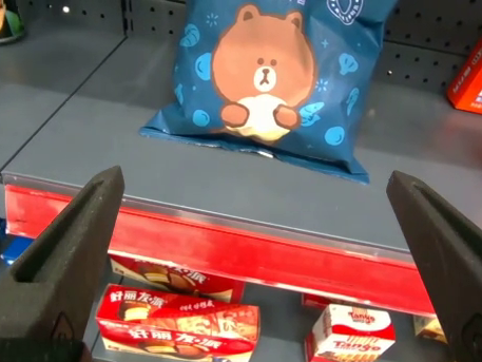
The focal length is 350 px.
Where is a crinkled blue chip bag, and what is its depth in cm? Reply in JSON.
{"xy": [278, 56], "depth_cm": 26.7}
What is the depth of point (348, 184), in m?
0.310
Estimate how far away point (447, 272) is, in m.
0.088
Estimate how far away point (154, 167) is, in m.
0.291
